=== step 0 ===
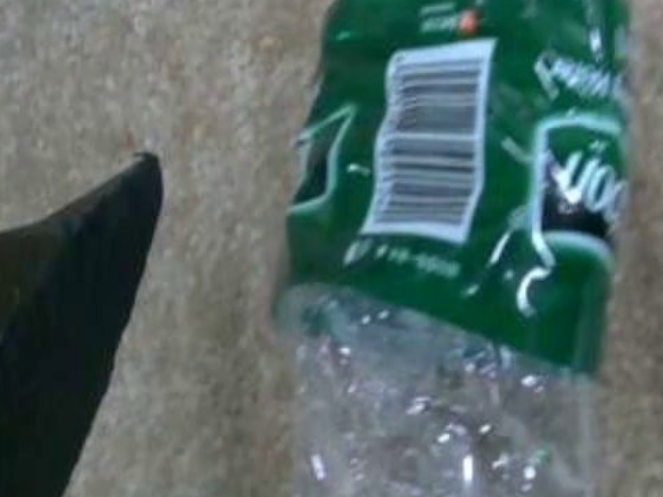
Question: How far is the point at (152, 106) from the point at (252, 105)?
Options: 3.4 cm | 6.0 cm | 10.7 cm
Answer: 3.4 cm

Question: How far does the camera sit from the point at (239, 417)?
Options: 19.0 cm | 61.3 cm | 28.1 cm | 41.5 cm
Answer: 19.0 cm

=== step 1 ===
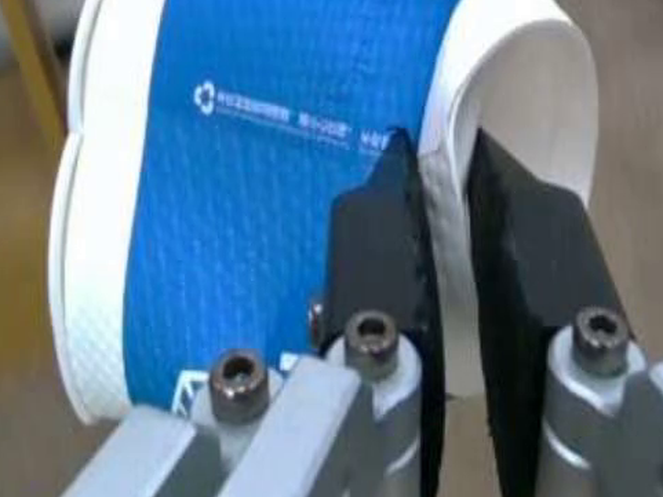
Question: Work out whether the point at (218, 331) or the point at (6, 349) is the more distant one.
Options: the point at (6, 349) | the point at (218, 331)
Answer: the point at (6, 349)

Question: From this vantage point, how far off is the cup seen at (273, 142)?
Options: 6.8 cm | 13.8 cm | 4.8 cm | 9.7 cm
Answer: 13.8 cm

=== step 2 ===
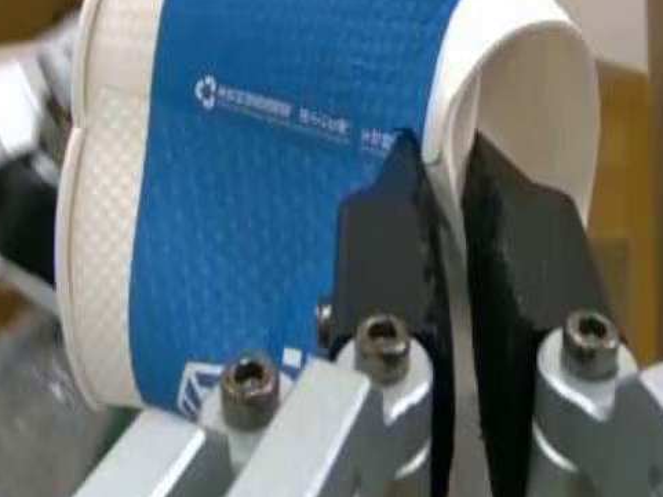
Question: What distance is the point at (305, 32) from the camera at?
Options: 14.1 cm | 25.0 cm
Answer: 14.1 cm

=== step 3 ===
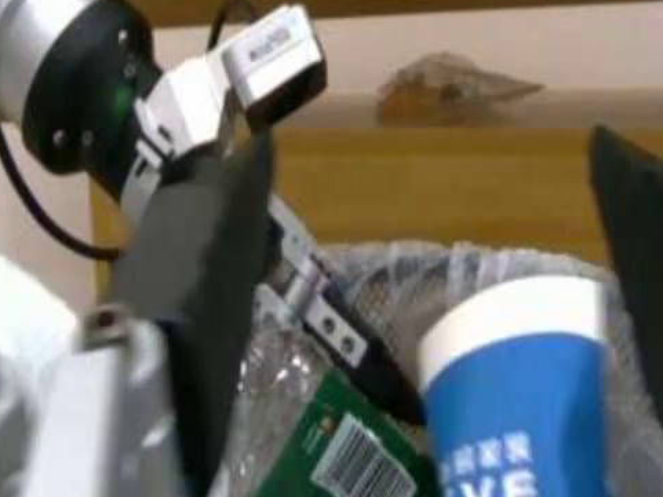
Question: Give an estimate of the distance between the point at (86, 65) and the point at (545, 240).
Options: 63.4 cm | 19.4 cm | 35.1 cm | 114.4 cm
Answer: 35.1 cm

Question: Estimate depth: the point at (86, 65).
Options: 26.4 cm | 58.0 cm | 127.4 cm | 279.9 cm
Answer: 26.4 cm

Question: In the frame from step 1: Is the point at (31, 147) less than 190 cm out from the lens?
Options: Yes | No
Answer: Yes

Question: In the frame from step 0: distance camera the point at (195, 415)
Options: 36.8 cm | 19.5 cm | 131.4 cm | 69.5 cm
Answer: 19.5 cm

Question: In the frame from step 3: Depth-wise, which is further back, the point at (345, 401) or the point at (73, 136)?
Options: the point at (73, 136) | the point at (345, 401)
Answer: the point at (73, 136)

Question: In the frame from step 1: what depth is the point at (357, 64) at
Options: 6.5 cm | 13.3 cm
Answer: 13.3 cm

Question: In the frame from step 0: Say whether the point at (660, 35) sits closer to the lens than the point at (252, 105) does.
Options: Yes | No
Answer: Yes

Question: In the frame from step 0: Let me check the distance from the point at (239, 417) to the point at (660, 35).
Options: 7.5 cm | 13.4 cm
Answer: 13.4 cm

